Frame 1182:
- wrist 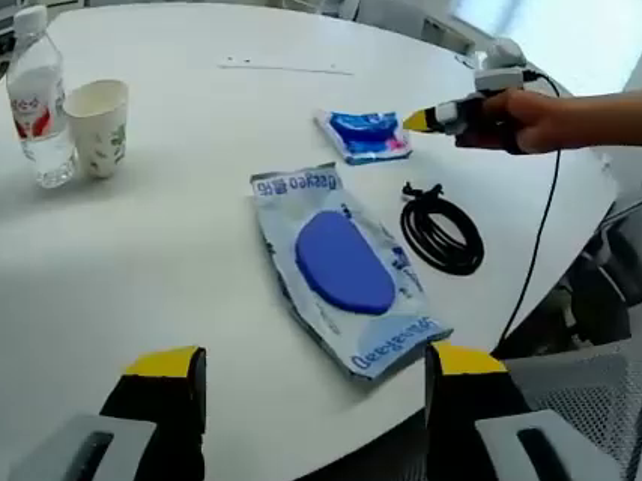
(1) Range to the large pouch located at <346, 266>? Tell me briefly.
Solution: Estimated at 27.0 cm.
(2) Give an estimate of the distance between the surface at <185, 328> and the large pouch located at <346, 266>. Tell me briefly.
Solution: My estimate is 14.0 cm.
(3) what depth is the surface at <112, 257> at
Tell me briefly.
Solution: I'd say 21.6 cm.
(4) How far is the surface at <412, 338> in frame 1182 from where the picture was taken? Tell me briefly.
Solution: Approximately 22.9 cm.
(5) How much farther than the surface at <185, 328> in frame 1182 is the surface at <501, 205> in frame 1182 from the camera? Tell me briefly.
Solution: Looks like 24.4 cm.
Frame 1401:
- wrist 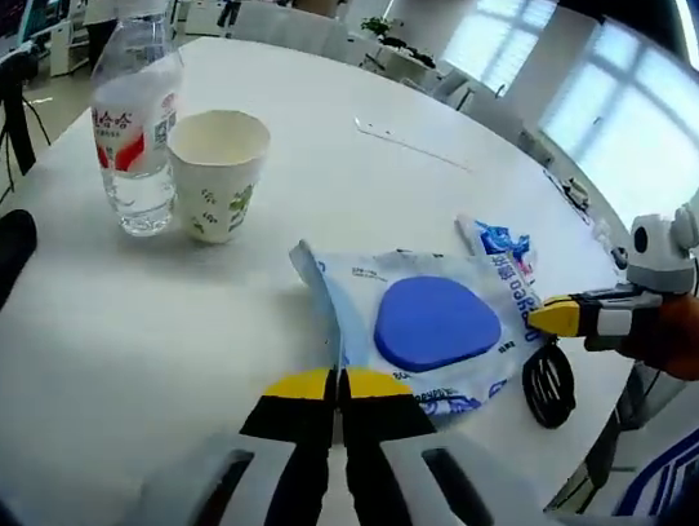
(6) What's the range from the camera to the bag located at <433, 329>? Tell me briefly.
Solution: The camera is 17.0 cm from the bag located at <433, 329>.
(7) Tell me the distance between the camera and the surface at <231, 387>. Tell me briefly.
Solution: Approximately 13.5 cm.
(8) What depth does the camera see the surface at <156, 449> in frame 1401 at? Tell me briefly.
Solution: Its depth is about 9.3 cm.
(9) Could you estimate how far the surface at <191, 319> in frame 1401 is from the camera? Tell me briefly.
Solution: The surface at <191, 319> in frame 1401 sits about 14.7 cm away.
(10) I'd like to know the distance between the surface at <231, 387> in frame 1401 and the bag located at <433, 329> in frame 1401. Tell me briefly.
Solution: I'd say 13.1 cm.
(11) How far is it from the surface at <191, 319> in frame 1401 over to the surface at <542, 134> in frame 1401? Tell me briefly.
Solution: ~306.0 cm
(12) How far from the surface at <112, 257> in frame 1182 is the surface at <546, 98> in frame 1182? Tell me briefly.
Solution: It comes to 45.2 cm.
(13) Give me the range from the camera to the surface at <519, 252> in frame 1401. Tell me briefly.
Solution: 32.5 cm or so.
